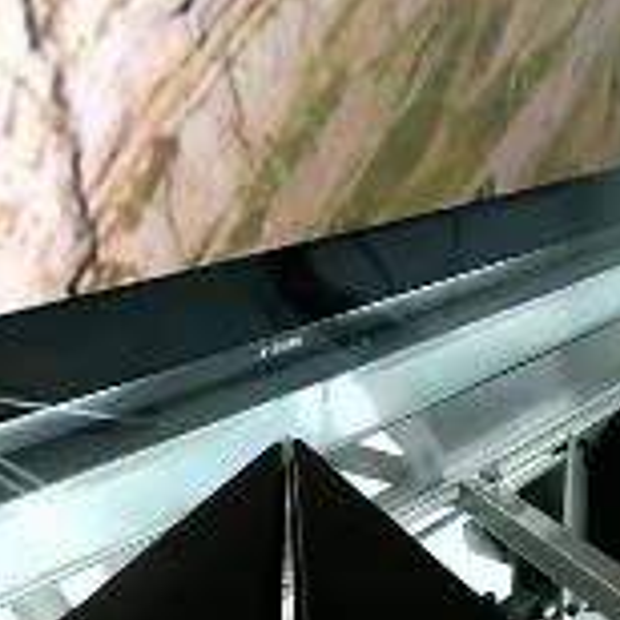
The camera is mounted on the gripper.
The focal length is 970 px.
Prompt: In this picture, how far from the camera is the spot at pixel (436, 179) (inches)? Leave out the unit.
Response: 20.8

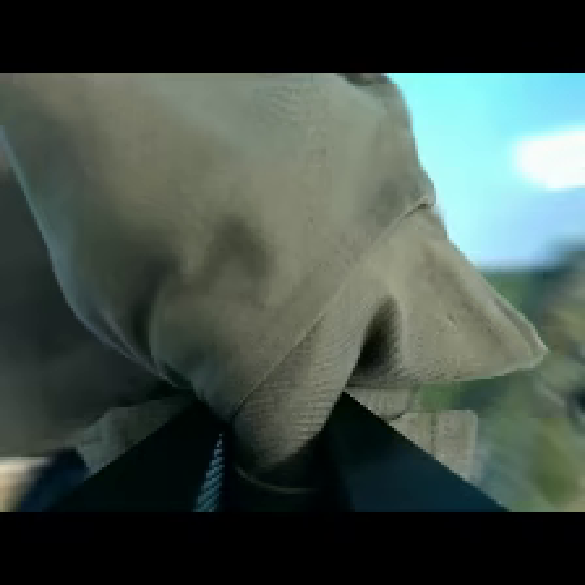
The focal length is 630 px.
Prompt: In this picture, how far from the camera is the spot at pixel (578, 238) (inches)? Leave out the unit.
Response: 13.8

